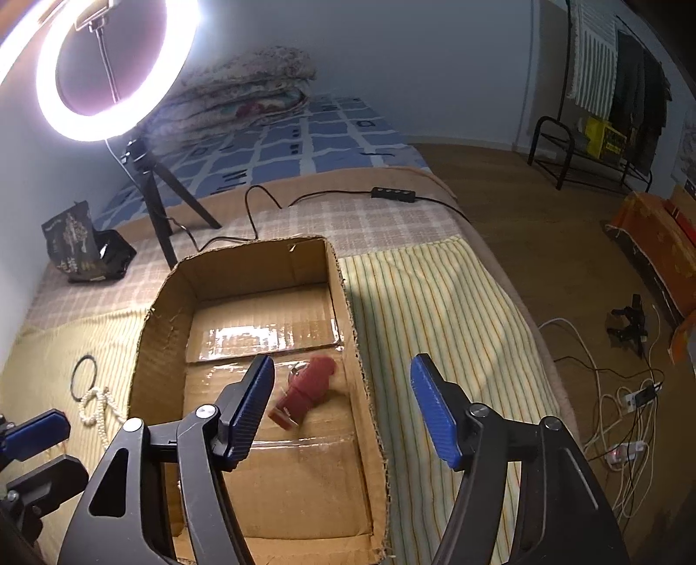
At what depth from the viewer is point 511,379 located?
7.74 inches

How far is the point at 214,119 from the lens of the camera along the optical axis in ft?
2.626

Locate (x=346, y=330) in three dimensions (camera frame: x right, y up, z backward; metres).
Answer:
(0.003, -0.030, -0.196)

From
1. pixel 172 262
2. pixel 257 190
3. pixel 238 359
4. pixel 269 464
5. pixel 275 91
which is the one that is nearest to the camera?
pixel 269 464

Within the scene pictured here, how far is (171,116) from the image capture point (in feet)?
2.393

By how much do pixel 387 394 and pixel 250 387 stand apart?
0.459ft

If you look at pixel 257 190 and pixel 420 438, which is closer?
pixel 420 438

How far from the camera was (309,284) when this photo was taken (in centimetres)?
28.0

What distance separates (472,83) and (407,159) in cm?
130.0

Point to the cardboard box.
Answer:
(348,304)

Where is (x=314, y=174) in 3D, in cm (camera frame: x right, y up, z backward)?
(-5.2, 21.7, -47.4)

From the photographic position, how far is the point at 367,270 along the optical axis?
0.961 ft

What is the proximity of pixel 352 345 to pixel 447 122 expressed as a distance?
1.722 metres

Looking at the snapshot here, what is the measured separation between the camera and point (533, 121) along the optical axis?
1244 mm

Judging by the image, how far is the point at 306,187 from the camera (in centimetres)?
43.9

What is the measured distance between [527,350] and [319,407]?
20.0 centimetres

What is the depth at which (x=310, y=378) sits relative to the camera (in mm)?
180

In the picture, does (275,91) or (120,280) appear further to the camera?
(275,91)
